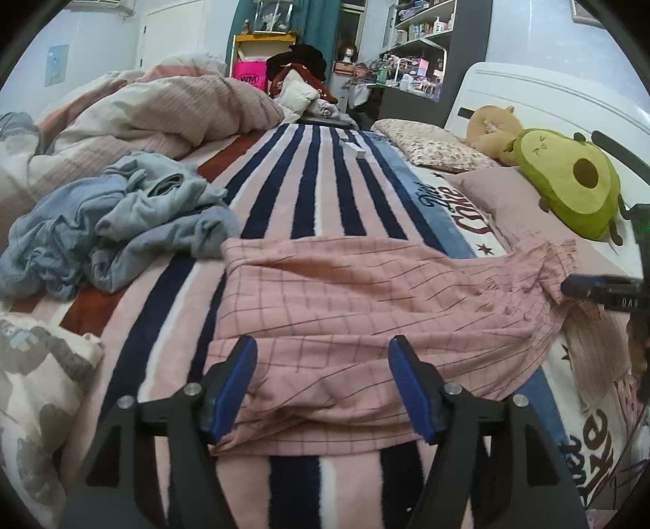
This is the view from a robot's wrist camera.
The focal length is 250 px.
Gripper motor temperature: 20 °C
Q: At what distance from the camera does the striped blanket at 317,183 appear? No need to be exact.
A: The camera is 49 cm from the striped blanket at 317,183.
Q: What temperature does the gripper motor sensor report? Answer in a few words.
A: 20 °C
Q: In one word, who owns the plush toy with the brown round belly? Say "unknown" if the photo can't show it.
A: Unknown
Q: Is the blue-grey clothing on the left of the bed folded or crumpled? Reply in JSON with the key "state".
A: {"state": "crumpled"}
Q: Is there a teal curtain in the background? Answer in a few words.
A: Yes, there is.
